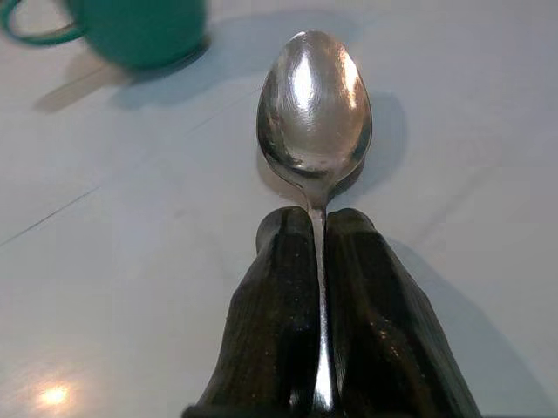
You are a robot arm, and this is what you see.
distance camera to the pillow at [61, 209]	Not visible
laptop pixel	No laptop in view
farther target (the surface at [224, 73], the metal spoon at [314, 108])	The surface at [224, 73]
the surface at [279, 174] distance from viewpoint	4.9in
